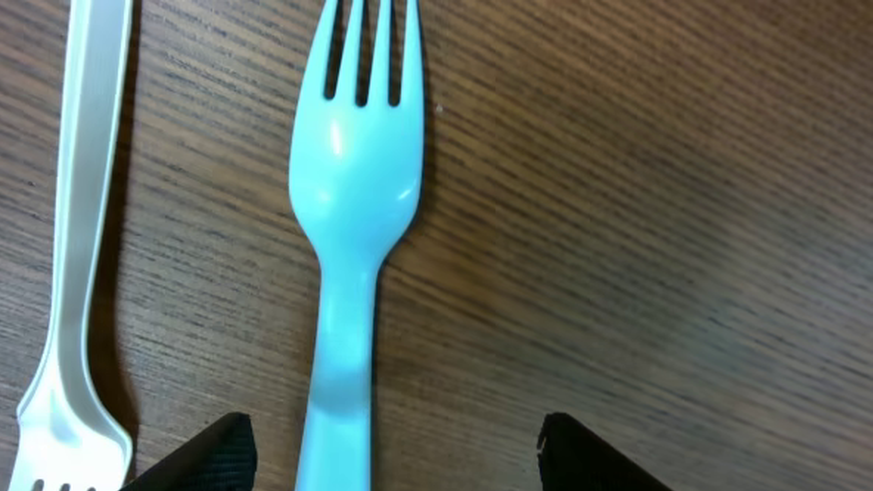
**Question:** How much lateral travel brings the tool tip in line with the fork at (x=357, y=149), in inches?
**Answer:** left 0.3 inches

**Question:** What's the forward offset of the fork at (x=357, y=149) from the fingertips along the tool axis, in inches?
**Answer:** ~1.0 inches

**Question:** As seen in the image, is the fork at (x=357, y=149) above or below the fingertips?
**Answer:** above

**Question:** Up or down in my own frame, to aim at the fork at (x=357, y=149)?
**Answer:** up

